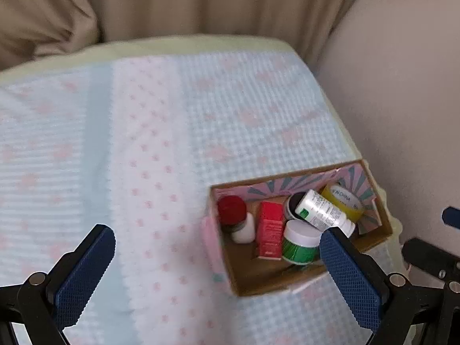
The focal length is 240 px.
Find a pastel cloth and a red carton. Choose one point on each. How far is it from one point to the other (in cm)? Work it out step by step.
Pastel cloth: at (100, 162), depth: about 45.6 cm
Red carton: at (271, 231), depth: about 39.2 cm
Offset across the image: about 34.9 cm
Depth offset = 45.6 - 39.2 = 6.4 cm
Distance = sqrt(offset across the image^2 + depth offset^2) = sqrt(34.9^2 + 6.4^2) = 35.5 cm
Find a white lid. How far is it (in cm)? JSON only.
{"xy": [303, 231], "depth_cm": 36.8}
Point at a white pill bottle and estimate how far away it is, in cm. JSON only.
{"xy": [323, 213], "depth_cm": 36.1}
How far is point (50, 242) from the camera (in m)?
0.359
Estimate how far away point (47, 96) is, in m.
0.513
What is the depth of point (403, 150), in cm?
57.5
